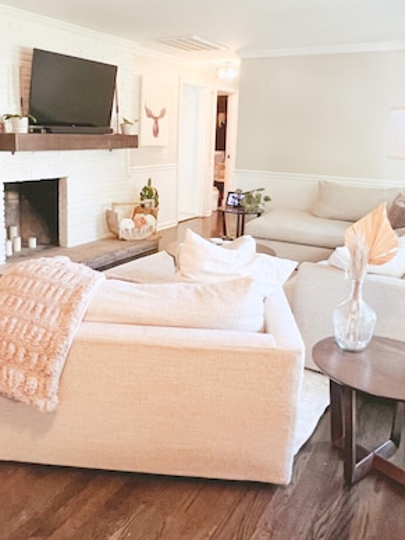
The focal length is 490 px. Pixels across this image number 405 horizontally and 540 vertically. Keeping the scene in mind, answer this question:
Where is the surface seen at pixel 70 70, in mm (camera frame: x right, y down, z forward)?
(-1300, -1972, 4494)

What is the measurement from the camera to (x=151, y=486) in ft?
6.61

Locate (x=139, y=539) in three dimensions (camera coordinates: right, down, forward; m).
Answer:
(-0.22, 0.91, 1.77)

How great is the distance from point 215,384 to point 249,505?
49 centimetres

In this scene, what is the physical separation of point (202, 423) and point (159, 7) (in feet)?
11.2

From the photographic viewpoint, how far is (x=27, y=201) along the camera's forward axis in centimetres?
494

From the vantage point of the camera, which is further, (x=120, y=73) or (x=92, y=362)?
(x=120, y=73)

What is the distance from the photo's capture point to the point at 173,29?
15.3 feet

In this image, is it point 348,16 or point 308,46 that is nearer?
point 348,16

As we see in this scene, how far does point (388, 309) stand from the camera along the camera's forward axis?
102 inches

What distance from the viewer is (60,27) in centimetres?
445

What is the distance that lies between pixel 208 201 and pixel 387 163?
312 centimetres

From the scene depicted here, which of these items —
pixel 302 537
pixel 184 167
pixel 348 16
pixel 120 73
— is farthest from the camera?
pixel 184 167

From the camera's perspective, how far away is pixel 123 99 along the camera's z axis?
543 centimetres

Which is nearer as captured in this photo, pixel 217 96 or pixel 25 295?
pixel 25 295

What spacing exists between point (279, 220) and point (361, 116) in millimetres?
1704

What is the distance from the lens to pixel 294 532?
184 cm

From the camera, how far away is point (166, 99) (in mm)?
6257

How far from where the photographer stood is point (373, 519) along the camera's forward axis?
1.92 meters

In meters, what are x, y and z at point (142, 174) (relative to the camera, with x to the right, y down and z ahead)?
(-0.79, -1.27, 6.13)

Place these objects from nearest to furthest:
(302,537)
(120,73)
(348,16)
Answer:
1. (302,537)
2. (348,16)
3. (120,73)

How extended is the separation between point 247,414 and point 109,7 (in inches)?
138

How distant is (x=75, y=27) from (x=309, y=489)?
4490 millimetres
